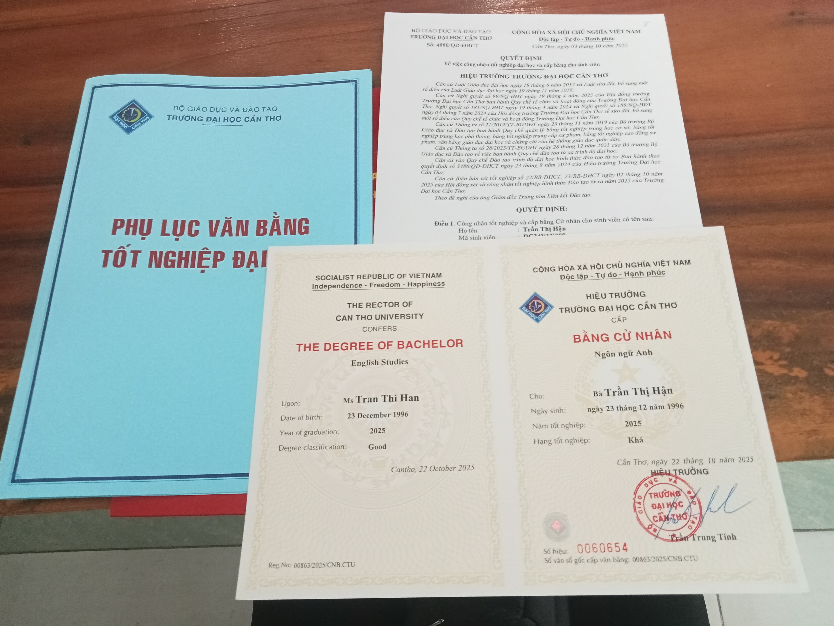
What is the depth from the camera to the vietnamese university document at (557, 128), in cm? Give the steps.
Edges: (378, 130), (685, 130)
Actual size across the view ≈ 20.3 cm
Size in pixels = 685 - 378 = 307 px
Focal length ≈ 670 px
Distance from the camera = focal length · actual size / size in pixels = 670 · 20.3 / 307 = 44.3 cm
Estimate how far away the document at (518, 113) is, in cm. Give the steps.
Edges: (378, 133), (686, 133)
Actual size across the view ≈ 20.4 cm
Size in pixels = 686 - 378 = 308 px
Distance from the camera = focal length · actual size / size in pixels = 670 · 20.4 / 308 = 44.4 cm
